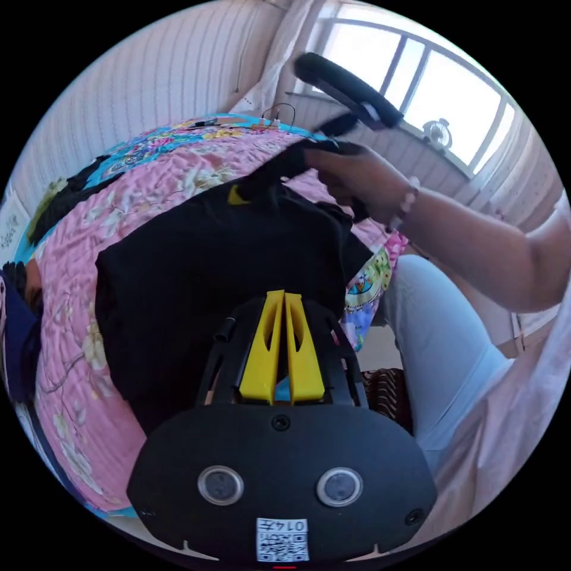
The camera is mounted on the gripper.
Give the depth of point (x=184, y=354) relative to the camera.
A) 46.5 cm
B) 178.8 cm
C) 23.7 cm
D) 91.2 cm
C

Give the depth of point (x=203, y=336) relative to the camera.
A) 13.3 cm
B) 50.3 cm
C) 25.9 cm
C

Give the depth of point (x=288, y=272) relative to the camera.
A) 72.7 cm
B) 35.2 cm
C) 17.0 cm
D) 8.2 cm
B

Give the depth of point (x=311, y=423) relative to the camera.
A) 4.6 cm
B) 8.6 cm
A

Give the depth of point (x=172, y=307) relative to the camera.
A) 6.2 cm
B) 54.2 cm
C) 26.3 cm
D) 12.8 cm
C

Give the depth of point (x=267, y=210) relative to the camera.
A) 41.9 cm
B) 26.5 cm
A

